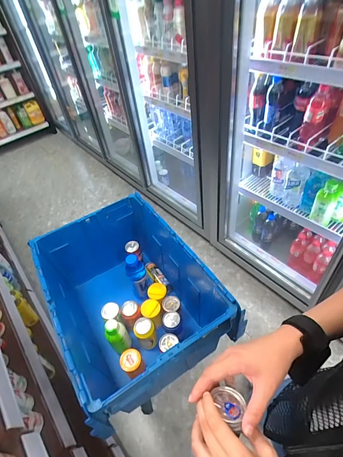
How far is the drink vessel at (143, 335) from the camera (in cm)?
87.4
